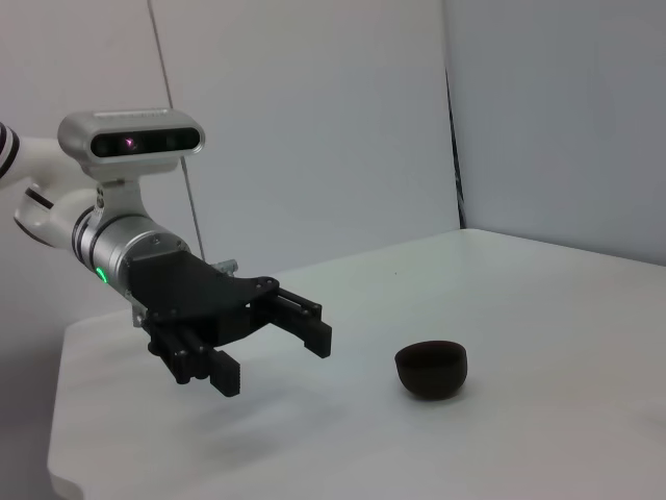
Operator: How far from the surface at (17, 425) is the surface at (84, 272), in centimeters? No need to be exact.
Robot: About 21 centimetres
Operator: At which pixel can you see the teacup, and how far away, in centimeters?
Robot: (431, 369), 45 centimetres
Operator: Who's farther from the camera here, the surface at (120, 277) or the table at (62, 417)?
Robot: The table at (62, 417)
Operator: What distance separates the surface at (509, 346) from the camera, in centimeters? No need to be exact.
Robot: About 53 centimetres
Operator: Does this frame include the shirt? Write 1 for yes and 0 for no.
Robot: 0
